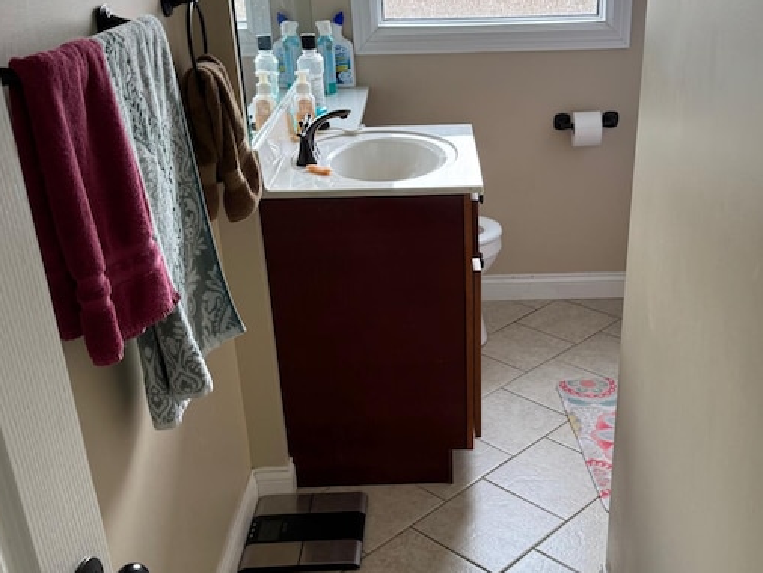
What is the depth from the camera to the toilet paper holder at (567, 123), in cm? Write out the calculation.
Edge pixels: (553, 122), (619, 119)
Physical size across the view ≈ 25.1 cm
Size in pixels = √((619 − 553)² + (122 − 119)²) = 66 px
Focal length ≈ 930 px
Distance from the camera = focal length × physical size ÷ size in pixels = 930 × 25.1 ÷ 66 = 353.7 cm
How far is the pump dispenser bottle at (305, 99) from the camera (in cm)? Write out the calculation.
Edge pixels: (301, 70), (302, 135)
Physical size across the view ≈ 19.4 cm
Size in pixels = √((302 − 301)² + (135 − 70)²) = 65 px
Distance from the camera = focal length × physical size ÷ size in pixels = 930 × 19.4 ÷ 65 = 277.6 cm
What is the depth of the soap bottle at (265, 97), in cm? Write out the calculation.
Edge pixels: (268, 72), (258, 131)
Physical size across the view ≈ 15.8 cm
Size in pixels = √((268 − 258)² + (131 − 72)²) = 60 px
Distance from the camera = focal length × physical size ÷ size in pixels = 930 × 15.8 ÷ 60 = 244.9 cm
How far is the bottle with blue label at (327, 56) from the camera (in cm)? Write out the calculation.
Edge pixels: (323, 19), (333, 94)
Physical size across the view ≈ 26.2 cm
Size in pixels = √((333 − 323)² + (94 − 19)²) = 76 px
Distance from the camera = focal length × physical size ÷ size in pixels = 930 × 26.2 ÷ 76 = 320.6 cm
